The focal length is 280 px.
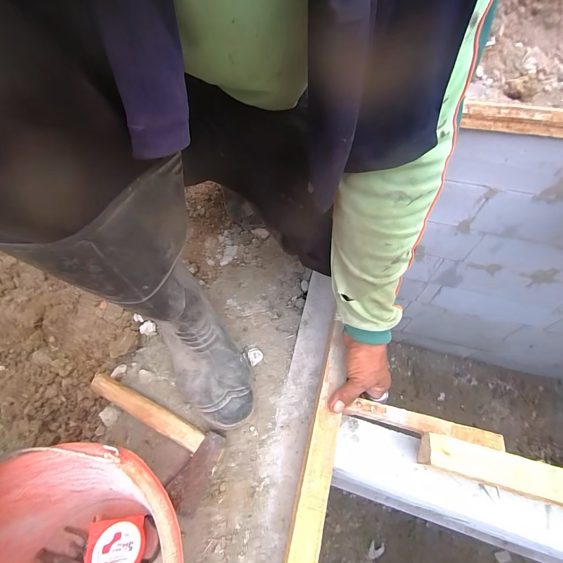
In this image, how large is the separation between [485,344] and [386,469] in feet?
5.535

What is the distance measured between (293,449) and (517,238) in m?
1.179

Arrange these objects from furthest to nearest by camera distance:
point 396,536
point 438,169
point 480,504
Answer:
point 396,536, point 480,504, point 438,169

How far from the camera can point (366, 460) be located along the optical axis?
425 mm

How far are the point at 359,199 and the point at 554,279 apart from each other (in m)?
1.407

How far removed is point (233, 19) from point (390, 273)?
10.51 inches

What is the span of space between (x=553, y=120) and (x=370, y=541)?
2011mm

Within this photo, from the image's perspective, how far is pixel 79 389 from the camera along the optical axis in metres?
0.459

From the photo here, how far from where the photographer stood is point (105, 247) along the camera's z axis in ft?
0.672

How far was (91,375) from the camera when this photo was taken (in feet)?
1.560

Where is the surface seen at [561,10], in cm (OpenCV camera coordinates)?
(96.6, -93.5, 96.7)

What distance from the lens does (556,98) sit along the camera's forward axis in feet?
2.882

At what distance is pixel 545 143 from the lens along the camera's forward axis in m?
0.797

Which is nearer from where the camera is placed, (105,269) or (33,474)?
(105,269)

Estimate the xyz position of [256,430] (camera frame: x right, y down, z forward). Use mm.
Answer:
(-40, 236, 444)

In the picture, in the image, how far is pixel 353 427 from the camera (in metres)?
0.448

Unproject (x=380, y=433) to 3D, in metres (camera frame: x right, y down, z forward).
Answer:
(0.156, 0.239, 0.442)

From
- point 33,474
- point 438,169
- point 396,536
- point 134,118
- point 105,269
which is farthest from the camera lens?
point 396,536

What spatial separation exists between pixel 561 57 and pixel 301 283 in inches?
48.80

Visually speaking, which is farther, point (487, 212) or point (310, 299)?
point (487, 212)

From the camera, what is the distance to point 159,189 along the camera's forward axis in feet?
0.753

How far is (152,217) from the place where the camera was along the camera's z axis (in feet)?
0.774
